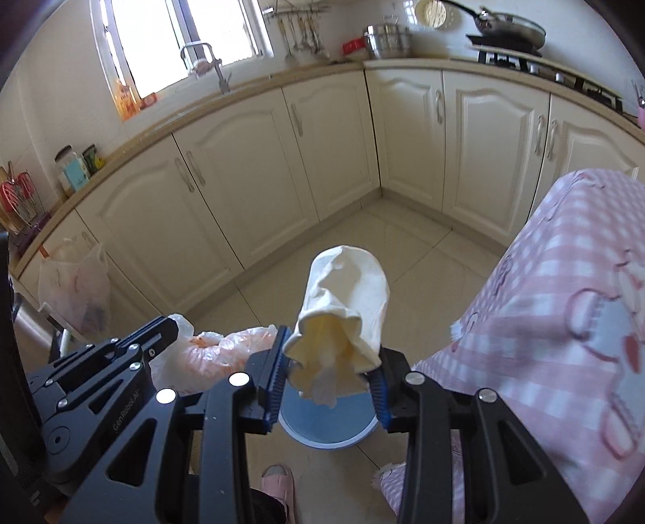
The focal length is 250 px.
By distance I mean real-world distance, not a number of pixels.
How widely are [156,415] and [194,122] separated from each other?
0.87 meters

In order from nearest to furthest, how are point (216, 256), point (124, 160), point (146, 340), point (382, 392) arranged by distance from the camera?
point (382, 392)
point (146, 340)
point (124, 160)
point (216, 256)

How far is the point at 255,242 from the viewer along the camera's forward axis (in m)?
1.04

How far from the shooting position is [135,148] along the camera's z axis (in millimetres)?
544

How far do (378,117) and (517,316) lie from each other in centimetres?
119.1

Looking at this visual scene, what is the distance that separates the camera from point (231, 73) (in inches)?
39.25

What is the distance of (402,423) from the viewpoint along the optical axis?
0.06m

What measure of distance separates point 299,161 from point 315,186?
15.2 centimetres

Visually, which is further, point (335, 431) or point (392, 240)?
point (392, 240)

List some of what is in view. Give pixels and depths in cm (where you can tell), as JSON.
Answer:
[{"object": "plastic bag", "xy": [77, 290]}, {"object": "pink slipper", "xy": [276, 478], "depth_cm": 50.5}, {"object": "pink checked cloth", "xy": [564, 323]}, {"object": "blue trash bin", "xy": [327, 419], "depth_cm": 62.5}, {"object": "crumpled white paper cup", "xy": [343, 315], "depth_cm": 8.3}]

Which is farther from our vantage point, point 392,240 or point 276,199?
point 392,240

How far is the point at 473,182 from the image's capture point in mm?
835

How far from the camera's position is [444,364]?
200 mm

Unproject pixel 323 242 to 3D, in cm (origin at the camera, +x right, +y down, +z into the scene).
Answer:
(-1.0, -13.3, 122.0)

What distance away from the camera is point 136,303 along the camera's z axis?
0.81 m

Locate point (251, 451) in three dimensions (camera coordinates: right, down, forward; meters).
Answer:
(-0.237, 0.584, 0.616)

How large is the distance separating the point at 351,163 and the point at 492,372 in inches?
45.89

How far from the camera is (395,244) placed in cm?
111.4
